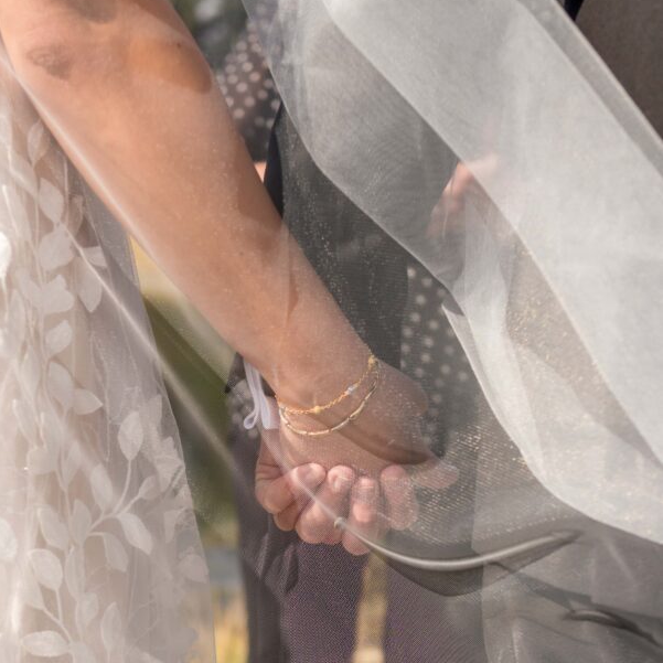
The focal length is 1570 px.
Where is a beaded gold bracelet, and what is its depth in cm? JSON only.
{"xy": [338, 398], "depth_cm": 91.6}
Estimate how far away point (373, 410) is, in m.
0.91
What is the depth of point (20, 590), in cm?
88.3
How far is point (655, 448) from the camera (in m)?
0.82
